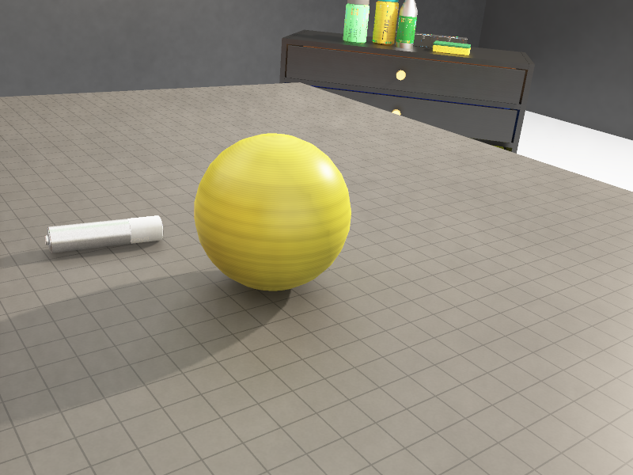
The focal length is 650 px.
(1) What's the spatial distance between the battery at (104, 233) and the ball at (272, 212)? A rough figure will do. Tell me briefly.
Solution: 87 millimeters or so.
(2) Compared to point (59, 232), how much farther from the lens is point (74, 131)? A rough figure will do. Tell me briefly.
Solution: About 168 millimeters.
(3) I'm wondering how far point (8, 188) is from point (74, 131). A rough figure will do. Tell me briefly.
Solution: About 111 millimeters, straight-line.
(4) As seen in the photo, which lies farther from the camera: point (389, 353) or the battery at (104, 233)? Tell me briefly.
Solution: the battery at (104, 233)
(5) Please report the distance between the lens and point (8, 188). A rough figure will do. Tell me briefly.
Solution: Roughly 319 millimeters from the viewpoint.
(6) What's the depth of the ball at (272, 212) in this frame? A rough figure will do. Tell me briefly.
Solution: Looks like 209 millimeters.
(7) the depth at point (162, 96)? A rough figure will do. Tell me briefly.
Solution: The depth is 538 millimeters.
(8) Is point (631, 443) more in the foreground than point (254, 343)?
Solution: Yes.
